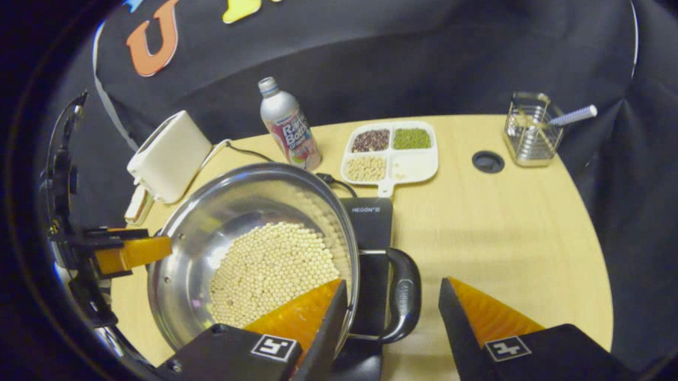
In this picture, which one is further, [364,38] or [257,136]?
[257,136]

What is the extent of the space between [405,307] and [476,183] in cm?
24.9

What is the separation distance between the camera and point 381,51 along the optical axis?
0.410 meters

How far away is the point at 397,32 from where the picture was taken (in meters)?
0.366

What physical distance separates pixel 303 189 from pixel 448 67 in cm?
42.5

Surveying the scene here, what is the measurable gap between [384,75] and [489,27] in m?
0.264

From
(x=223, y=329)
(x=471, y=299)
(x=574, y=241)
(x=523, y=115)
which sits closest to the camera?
(x=223, y=329)

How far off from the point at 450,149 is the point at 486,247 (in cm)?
19.5

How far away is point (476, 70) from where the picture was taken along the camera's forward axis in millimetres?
384

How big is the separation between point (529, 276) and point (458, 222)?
0.387 ft

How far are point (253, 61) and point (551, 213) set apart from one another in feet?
2.220

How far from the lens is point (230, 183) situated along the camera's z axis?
0.836ft

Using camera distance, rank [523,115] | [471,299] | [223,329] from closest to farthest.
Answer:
1. [223,329]
2. [471,299]
3. [523,115]

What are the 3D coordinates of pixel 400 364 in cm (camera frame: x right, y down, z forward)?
(4.8, 20.1, 17.3)

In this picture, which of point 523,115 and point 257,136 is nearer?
point 523,115

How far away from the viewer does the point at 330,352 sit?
9.1cm

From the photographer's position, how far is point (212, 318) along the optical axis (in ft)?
0.708

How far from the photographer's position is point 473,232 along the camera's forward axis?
0.246 m

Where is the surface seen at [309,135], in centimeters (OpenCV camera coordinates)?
(-5.4, -10.5, 39.7)

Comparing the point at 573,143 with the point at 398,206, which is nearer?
the point at 398,206

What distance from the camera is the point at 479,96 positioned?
0.433m

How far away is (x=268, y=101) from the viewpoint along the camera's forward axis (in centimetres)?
33.3

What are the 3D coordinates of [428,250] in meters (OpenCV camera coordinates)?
(0.101, 0.080, 0.253)
